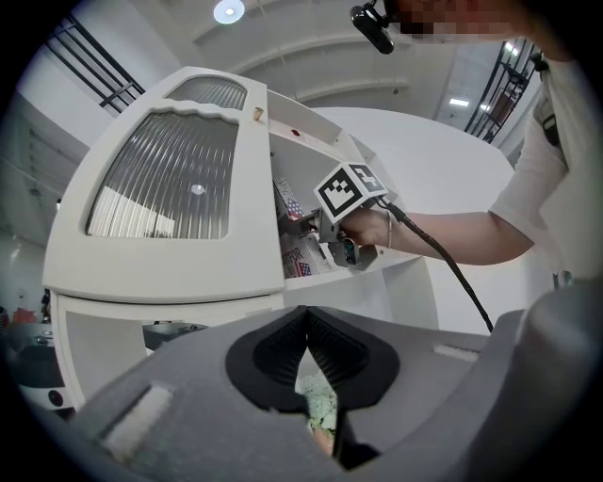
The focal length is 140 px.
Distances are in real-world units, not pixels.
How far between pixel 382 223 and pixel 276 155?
0.30 metres

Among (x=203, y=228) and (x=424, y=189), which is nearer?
(x=203, y=228)

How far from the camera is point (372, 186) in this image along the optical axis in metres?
0.18

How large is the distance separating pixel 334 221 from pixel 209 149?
220 mm

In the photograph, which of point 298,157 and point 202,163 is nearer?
point 202,163

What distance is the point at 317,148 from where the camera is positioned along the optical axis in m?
0.35

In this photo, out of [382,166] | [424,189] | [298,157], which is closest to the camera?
[298,157]

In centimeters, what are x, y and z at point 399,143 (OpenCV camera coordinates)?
(58.8, -59.0, 67.5)

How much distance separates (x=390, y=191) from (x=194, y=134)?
2.357 ft

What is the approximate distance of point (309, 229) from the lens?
26.4 centimetres

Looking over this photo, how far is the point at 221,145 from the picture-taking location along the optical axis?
0.603 ft

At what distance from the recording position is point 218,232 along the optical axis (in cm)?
14.5

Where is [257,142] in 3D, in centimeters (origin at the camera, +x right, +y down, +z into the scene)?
(-7.9, -17.0, 21.4)

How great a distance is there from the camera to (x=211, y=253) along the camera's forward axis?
128mm

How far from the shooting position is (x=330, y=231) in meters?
0.22

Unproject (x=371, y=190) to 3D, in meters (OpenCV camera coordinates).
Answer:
(0.093, -0.067, 0.177)

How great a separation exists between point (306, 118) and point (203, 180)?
1.875 feet

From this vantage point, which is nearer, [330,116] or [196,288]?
[196,288]

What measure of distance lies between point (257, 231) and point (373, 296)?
2.493ft

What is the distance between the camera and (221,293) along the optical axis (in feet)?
0.40

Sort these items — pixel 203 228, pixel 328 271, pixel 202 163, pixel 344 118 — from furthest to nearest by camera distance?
1. pixel 344 118
2. pixel 328 271
3. pixel 202 163
4. pixel 203 228

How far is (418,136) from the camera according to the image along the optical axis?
586 millimetres

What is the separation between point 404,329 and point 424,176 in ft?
2.81
